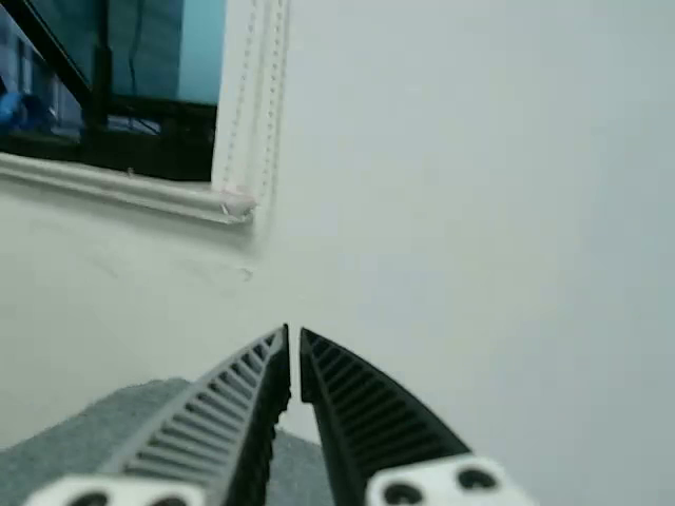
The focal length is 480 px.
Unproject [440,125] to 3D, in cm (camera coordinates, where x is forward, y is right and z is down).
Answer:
(43.1, 10.1, -11.0)

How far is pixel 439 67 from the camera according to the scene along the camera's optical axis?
16.77 inches

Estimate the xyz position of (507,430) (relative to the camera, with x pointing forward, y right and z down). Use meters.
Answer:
(0.450, 0.168, 0.170)

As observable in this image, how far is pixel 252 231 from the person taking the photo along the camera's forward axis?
496 millimetres

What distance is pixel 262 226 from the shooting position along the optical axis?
1.615 ft

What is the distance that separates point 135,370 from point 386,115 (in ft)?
1.314

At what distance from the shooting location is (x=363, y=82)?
1.463ft

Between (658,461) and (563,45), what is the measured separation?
0.367 m

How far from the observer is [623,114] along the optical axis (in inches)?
15.43

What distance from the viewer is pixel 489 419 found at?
453 millimetres

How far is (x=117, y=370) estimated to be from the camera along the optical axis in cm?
56.6

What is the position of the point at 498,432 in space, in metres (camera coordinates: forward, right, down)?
(0.453, 0.160, 0.173)

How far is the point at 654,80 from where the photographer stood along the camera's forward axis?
0.383 m

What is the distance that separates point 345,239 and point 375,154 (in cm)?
8.7

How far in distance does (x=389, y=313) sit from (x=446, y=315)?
53 millimetres

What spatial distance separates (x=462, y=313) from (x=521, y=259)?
2.81 inches

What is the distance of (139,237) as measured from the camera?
0.535 meters

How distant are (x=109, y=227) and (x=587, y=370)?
50.9 centimetres
